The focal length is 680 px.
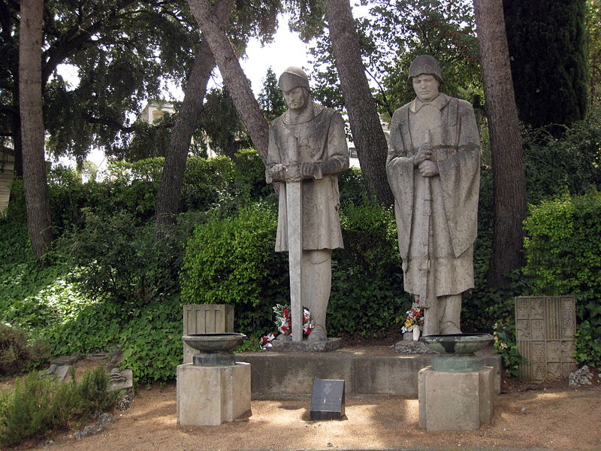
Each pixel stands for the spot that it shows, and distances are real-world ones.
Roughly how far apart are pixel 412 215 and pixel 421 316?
3.59 ft

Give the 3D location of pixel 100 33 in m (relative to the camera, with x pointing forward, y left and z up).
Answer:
(16.28, 4.82, 4.63)

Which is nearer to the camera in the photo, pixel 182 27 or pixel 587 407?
pixel 587 407

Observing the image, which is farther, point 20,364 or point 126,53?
point 126,53

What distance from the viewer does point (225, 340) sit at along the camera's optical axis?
18.4 feet

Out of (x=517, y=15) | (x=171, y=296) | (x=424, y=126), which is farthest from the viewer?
(x=517, y=15)

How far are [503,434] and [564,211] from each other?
3.07 meters

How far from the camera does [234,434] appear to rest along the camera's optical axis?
5309 millimetres

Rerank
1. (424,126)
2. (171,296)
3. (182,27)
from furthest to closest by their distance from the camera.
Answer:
(182,27) → (171,296) → (424,126)

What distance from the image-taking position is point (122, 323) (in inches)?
376

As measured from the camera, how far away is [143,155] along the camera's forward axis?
57.8 feet

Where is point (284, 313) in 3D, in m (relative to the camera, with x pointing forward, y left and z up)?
(7.66, 0.18, -0.99)

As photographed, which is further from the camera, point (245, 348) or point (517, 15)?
point (517, 15)

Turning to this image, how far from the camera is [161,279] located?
984 cm

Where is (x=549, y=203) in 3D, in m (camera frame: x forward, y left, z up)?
(7.79, -2.87, 0.26)

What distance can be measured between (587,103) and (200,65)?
7218 mm

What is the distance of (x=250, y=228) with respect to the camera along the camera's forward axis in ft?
27.4

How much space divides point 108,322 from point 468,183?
5525mm

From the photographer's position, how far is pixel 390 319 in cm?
819

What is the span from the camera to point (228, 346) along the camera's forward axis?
5676mm

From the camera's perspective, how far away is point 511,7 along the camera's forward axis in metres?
12.3

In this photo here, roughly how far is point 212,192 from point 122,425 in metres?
9.13

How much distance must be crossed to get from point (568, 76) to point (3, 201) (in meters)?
12.5
